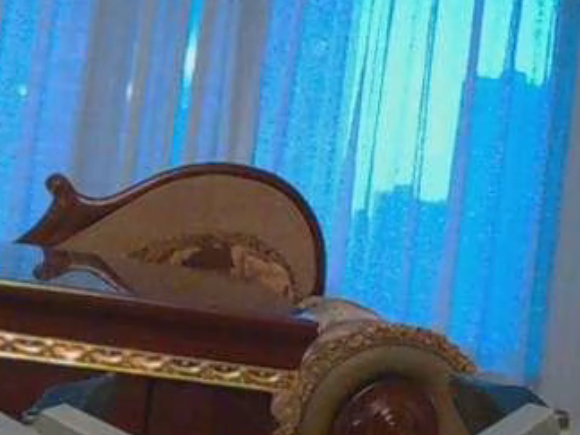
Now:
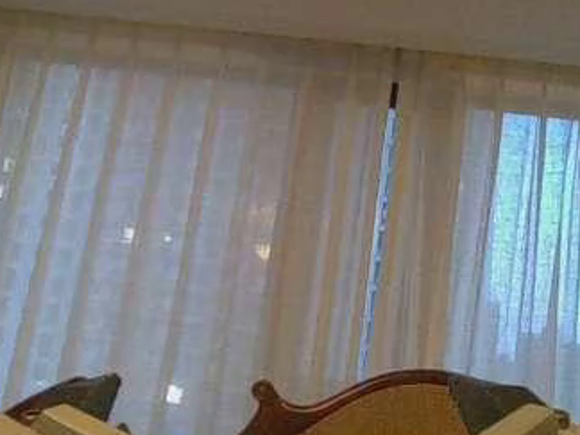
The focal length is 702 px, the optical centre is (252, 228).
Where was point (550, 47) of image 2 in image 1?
out of view
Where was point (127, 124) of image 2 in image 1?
out of view
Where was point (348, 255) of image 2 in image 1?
[159, 66]
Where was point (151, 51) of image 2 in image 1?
out of view
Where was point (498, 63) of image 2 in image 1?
out of view
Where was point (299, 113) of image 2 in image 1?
out of view
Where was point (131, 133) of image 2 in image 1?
out of view
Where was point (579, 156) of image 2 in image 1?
out of view
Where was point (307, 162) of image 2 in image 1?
out of view
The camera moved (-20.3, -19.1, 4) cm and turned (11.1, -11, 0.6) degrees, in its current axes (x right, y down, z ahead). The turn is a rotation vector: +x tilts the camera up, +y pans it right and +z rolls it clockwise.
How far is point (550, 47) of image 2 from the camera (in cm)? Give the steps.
In image 1: out of view, so can't triangulate
Depth ≈ 242.3 cm
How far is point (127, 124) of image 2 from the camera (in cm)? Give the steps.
In image 1: out of view, so can't triangulate
Depth ≈ 286.2 cm
